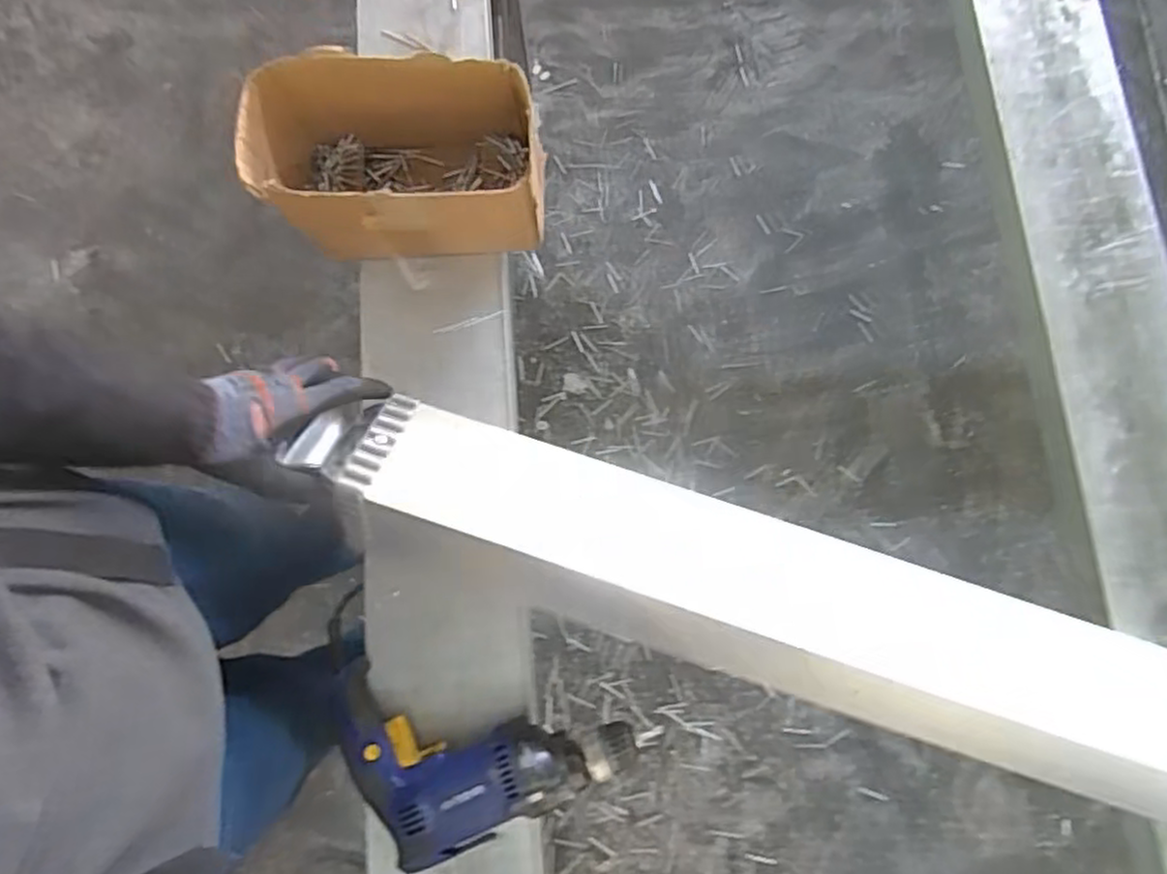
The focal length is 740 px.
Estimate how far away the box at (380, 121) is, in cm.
71.8
